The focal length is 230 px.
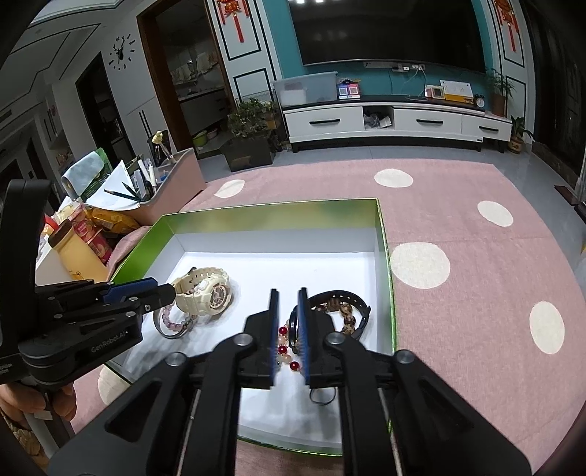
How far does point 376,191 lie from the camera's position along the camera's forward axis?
1.128 ft

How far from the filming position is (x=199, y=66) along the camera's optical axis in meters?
2.86

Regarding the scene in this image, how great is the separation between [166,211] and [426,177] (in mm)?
506

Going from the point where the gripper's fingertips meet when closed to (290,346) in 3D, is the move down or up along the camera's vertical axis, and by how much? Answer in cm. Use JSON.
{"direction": "down", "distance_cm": 5.7}

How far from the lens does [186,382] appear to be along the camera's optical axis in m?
0.06

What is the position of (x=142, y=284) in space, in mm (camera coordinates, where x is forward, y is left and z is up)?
(165, 130, -41)

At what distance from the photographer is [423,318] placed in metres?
0.17

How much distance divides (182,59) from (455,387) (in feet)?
15.30

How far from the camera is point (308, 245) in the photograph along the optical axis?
0.26 meters

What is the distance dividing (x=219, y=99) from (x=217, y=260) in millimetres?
3868

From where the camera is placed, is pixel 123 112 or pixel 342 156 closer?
pixel 342 156

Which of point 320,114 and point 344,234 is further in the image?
point 320,114

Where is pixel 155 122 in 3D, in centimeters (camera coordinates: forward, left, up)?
(205.1, 157.6, 136.0)

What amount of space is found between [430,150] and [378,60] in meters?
0.85

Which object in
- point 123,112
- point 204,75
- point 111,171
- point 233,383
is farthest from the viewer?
point 204,75

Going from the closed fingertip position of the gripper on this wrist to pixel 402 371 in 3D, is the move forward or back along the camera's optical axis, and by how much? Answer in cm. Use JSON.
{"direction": "back", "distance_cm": 7.1}

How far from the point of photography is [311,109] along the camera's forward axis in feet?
4.87

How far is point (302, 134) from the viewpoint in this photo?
164.4cm

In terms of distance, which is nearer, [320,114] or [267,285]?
[267,285]

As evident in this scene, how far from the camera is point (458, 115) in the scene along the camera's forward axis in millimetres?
1187

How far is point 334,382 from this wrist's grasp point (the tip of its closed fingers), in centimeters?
6.7

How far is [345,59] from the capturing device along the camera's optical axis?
135.8cm

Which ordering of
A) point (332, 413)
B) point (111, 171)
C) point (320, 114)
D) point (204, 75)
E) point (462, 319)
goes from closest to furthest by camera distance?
point (332, 413), point (462, 319), point (111, 171), point (320, 114), point (204, 75)

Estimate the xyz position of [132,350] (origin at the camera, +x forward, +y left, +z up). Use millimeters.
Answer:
(201, 194, -138)

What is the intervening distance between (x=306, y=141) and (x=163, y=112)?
1713 millimetres

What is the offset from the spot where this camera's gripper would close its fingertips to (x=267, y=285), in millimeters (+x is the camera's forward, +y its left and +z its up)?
(115, 26, -16)

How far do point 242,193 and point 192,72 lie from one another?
413.1 cm
